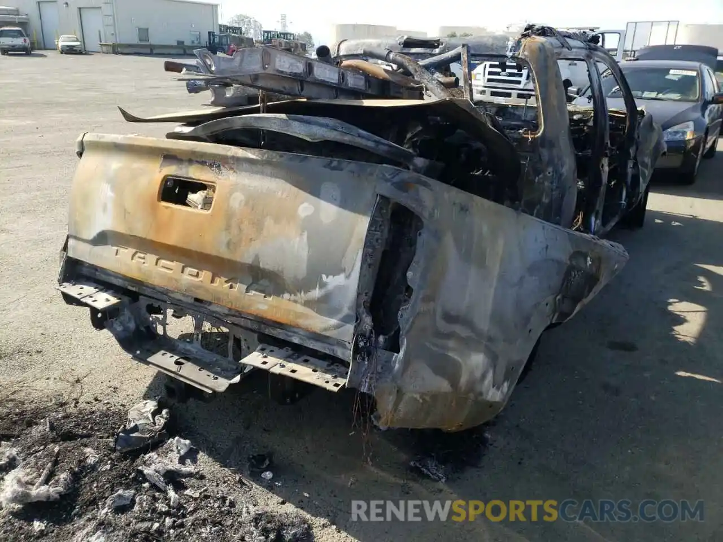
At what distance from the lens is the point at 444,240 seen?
2.26 meters

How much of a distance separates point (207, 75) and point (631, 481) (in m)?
2.62

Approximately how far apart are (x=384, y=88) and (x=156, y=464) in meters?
2.36

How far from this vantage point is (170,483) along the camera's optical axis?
2.54 meters

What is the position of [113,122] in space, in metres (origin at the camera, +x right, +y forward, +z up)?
(-5.31, 12.16, 3.18)

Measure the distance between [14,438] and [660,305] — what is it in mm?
4503

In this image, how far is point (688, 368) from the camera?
365 centimetres

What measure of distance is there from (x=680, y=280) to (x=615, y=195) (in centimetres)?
102

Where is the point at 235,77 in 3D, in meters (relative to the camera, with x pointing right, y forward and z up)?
(-0.52, 2.35, 0.80)

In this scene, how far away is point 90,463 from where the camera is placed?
2617 mm

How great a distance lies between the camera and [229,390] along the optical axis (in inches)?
101

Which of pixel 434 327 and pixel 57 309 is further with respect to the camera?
pixel 57 309

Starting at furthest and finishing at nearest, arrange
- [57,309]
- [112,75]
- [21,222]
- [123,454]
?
[112,75], [21,222], [57,309], [123,454]

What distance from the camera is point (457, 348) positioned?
233cm

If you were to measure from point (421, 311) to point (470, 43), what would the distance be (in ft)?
10.8

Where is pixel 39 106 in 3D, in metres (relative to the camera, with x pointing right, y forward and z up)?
(-8.23, 14.55, 4.21)

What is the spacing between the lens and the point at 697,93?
8.77m

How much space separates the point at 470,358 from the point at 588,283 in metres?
1.14

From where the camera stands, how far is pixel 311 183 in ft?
7.86

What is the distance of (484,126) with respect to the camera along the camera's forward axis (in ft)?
8.91

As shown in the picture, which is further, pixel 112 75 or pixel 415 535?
pixel 112 75

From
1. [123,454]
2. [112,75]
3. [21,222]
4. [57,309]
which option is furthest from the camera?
[112,75]
